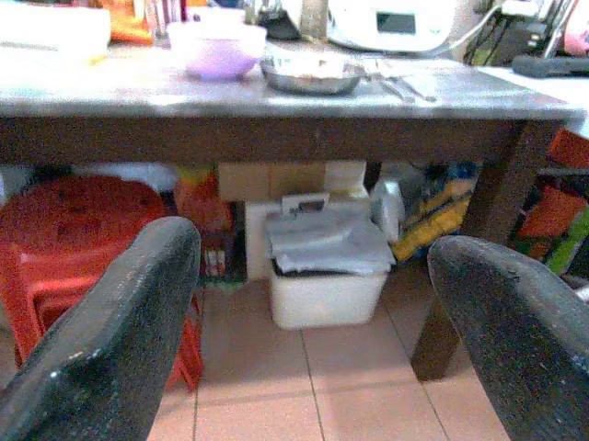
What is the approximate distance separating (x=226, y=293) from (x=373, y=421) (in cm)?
57.1

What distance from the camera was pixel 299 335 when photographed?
1.090 meters

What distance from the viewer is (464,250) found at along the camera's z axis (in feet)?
0.299

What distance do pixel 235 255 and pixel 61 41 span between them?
77.7cm

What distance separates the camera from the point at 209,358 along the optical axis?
1.014 m

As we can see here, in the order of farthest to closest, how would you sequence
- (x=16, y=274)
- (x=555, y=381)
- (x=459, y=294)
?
(x=16, y=274)
(x=459, y=294)
(x=555, y=381)

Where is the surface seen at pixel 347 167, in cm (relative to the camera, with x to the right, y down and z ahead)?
(15.5, -16.7, 117.1)

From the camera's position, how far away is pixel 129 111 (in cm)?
45.7

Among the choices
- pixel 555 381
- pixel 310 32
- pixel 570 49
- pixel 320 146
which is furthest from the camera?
pixel 310 32

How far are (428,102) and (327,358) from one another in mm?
747

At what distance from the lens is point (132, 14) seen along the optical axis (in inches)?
32.45

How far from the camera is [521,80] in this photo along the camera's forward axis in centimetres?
77.4

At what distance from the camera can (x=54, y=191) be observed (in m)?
0.797

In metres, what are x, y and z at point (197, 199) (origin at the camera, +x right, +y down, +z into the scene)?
(-0.296, -0.064, 1.111)

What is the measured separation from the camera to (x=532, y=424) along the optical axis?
0.221ft

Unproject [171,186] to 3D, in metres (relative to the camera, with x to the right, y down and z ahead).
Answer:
(-0.390, -0.110, 1.161)

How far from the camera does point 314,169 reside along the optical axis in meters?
1.119

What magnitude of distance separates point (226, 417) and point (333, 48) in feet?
3.038

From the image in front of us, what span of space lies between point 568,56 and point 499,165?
1.496 feet

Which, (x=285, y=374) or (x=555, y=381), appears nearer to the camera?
(x=555, y=381)

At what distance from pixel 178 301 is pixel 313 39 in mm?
1069

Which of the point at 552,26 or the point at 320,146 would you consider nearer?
the point at 320,146

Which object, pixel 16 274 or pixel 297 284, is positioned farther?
pixel 297 284
